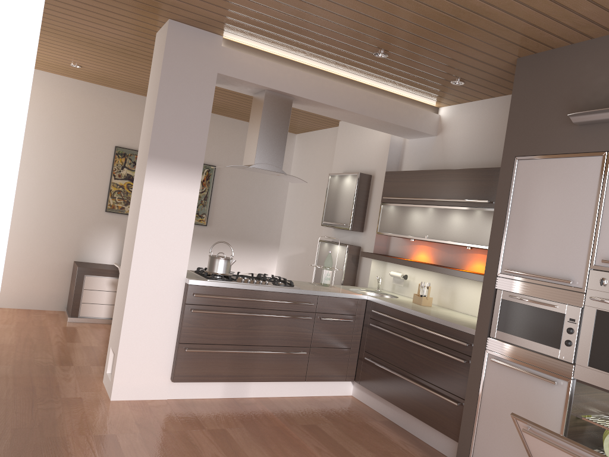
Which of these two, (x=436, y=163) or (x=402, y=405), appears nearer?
(x=402, y=405)

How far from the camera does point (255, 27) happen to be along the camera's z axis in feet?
11.8

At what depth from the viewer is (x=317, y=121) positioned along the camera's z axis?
6.40 metres

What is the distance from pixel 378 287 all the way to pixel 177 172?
2302 millimetres

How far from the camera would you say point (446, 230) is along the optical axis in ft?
13.7

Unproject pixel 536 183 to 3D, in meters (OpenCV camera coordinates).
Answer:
(1.40, -0.27, 3.18)

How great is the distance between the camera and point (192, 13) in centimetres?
352

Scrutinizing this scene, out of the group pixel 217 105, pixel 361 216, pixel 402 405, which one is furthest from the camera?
pixel 217 105

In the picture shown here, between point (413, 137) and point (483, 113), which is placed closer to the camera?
point (483, 113)

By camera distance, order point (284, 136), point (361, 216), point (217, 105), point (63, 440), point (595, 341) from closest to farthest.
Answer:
point (595, 341)
point (63, 440)
point (284, 136)
point (361, 216)
point (217, 105)

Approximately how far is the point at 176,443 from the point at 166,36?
2702 millimetres

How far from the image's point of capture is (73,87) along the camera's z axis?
240 inches

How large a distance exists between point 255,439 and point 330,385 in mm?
1260

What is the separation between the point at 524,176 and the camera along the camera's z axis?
326 cm

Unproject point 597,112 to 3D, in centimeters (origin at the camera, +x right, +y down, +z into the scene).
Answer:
(155, -61, 279)

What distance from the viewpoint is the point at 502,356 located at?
10.6ft

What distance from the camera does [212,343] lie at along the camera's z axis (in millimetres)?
3932

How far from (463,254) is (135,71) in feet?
11.9

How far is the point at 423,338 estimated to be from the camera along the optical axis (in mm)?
3922

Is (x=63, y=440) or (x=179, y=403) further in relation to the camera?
(x=179, y=403)

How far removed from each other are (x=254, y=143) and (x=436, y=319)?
76.1 inches

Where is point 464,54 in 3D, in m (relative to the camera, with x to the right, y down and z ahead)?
(1.06, -1.16, 3.50)

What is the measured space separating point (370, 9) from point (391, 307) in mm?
2284
